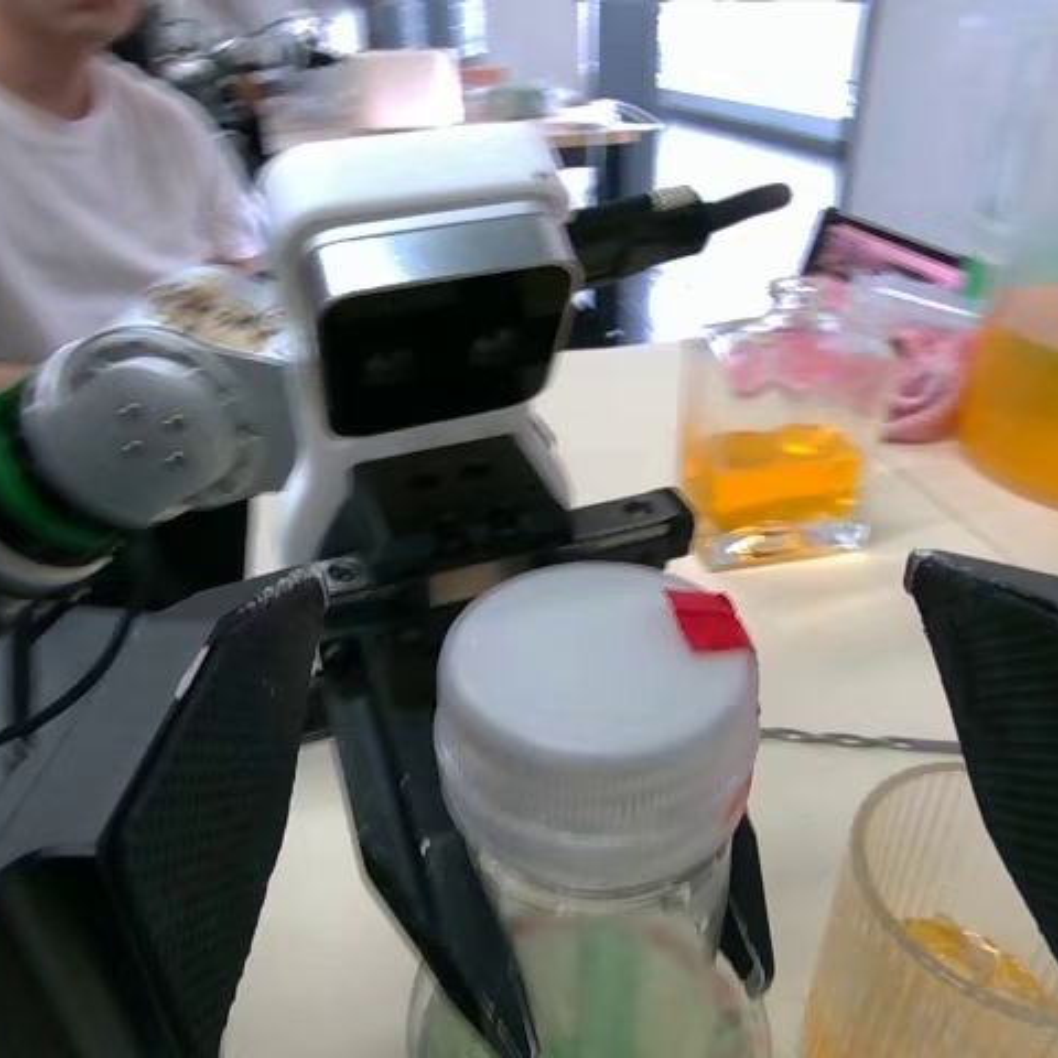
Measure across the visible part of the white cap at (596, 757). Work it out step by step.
Physical size ~ 3.7 cm
Opposite edges: (596, 565), (596, 889)
Size in pixels = 889 - 565 = 324 px
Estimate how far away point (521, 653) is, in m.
0.09
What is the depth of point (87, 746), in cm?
6.2
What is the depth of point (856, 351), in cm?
41.7
